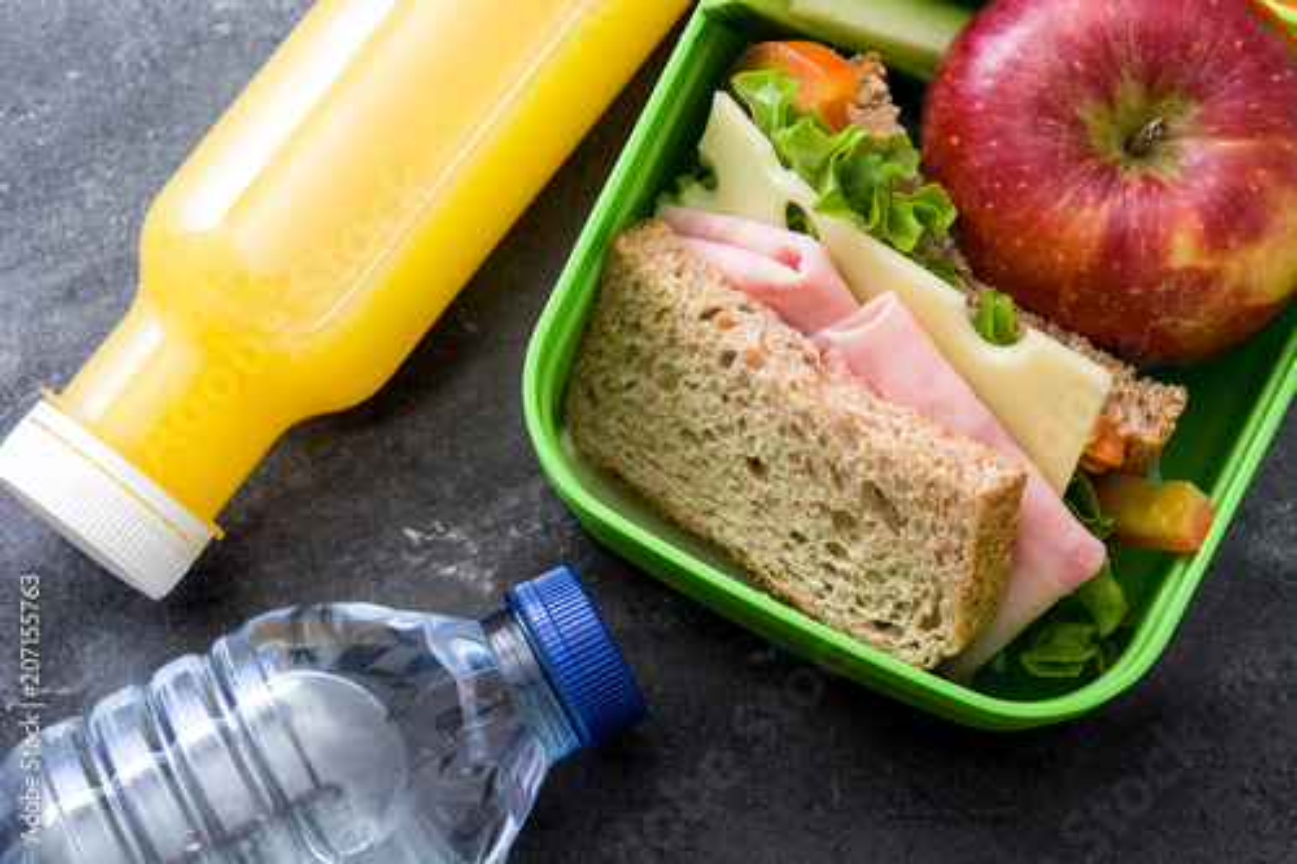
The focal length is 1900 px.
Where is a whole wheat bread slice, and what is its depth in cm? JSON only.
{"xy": [789, 455], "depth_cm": 33.2}
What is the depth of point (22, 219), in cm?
36.9
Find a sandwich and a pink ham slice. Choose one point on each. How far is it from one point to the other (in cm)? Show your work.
Sandwich: pixel (846, 403), depth ≈ 32.5 cm
Pink ham slice: pixel (904, 382), depth ≈ 32.9 cm
Gap across the image ≈ 1.1 cm
Depth gap = 32.9 − 32.5 = 0.4 cm
Straight-line distance = √(gap across the image² + depth gap²) = √(1.1² + 0.4²) = 1.2 cm
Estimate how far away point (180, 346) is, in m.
0.334
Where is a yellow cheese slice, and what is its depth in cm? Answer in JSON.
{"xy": [870, 271], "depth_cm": 33.4}
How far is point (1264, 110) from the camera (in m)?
0.324
